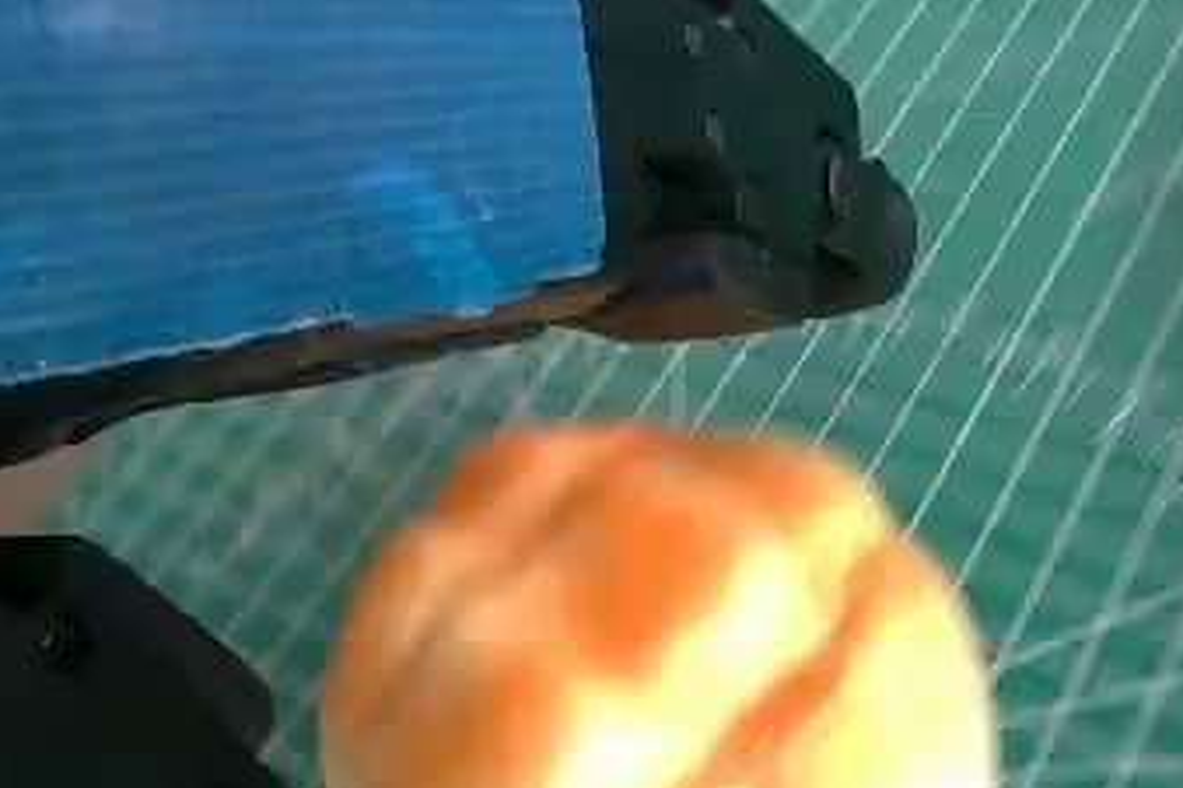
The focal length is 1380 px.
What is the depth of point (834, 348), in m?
0.22
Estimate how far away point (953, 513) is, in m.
0.19
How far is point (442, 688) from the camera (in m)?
0.15
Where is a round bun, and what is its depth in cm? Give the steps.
Position in the image: (656, 705)
Edge pixels: (323, 737), (995, 737)
Apparent size = 995 − 323 = 672 px
Real size ≈ 7.4 cm
Distance = focal length × real size ÷ apparent size = 1380 × 7.4 ÷ 672 = 15.2 cm
